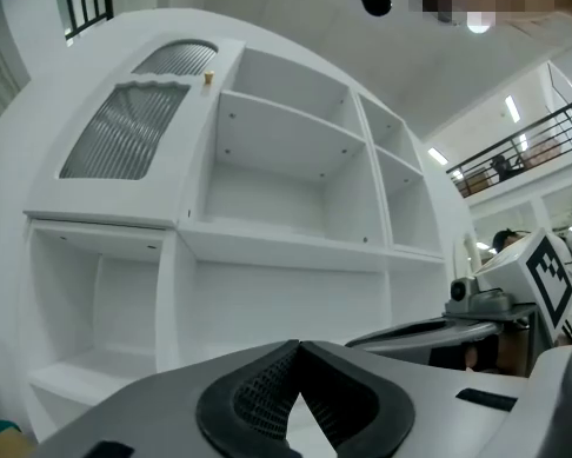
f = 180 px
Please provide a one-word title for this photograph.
Shelving
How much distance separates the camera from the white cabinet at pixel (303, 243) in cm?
Maybe 28.6 centimeters.
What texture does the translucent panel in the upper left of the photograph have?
Vertical ribbing
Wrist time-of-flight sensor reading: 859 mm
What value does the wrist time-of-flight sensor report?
859 mm
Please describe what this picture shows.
A wide-angle view from behind a dark two-fingered gripper shows a tall white unit with mostly empty compartments, with a railed upper level visible to the right.
